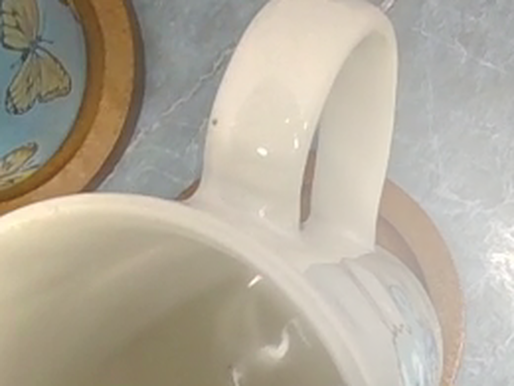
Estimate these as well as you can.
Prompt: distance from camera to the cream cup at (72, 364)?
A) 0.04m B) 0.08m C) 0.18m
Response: C

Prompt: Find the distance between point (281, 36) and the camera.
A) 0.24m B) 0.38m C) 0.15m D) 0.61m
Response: C

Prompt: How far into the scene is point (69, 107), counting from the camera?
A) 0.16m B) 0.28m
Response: B

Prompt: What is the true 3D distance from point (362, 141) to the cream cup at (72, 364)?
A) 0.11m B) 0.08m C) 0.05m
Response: B

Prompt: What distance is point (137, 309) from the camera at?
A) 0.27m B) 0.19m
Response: B

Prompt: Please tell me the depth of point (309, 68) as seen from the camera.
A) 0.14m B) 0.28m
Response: A

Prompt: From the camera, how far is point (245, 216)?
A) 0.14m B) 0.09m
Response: A

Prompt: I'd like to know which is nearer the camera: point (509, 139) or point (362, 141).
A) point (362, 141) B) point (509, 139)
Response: A

